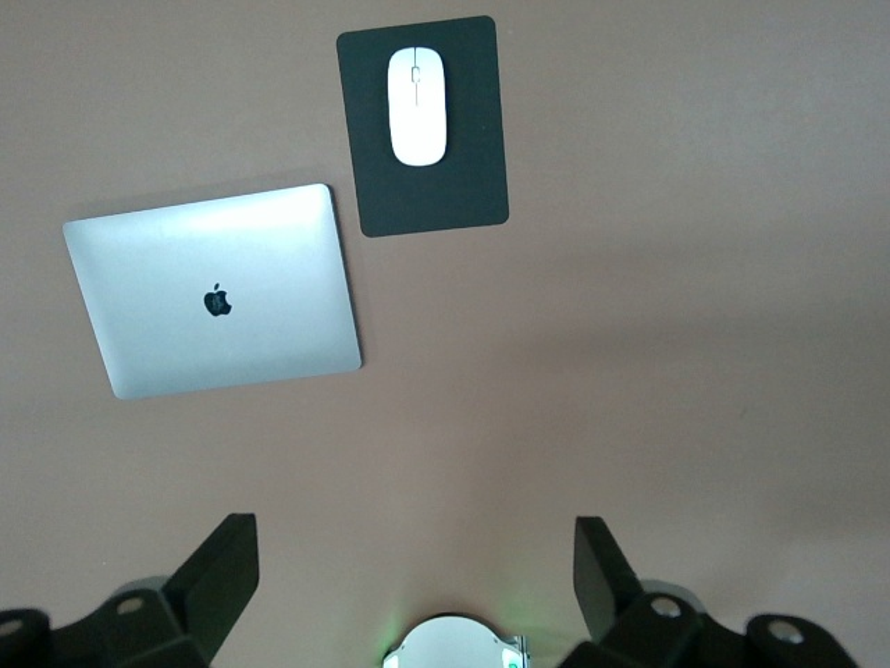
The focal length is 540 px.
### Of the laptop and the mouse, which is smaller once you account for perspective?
The mouse.

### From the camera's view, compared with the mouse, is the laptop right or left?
Left.

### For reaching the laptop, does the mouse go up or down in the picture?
Down.

